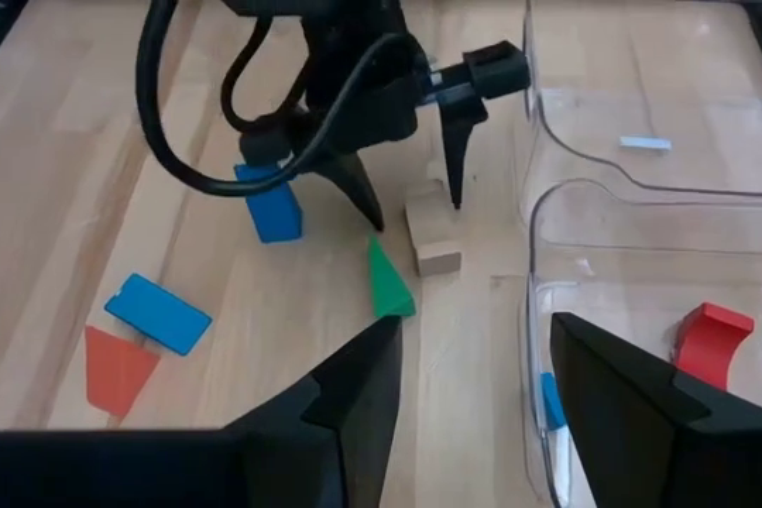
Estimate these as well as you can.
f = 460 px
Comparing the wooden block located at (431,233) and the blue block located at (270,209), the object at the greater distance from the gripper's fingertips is the blue block.
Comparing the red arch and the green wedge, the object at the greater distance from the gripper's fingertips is the red arch.
